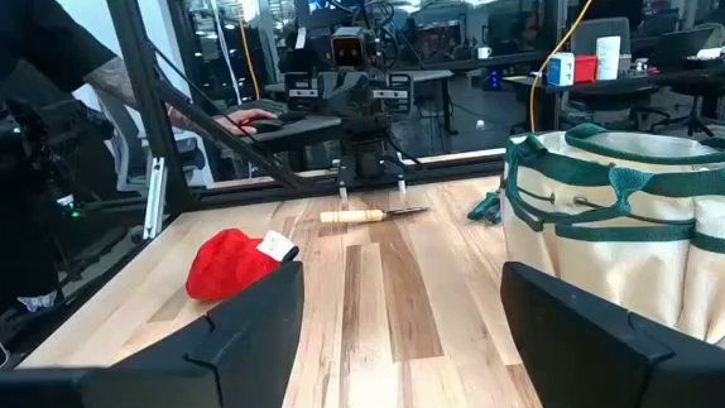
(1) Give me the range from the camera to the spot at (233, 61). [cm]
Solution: 364.3
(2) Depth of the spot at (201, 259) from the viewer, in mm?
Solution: 455
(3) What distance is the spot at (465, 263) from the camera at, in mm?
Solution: 478
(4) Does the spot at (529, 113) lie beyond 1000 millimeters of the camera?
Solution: Yes.
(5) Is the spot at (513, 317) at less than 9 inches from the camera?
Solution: Yes.
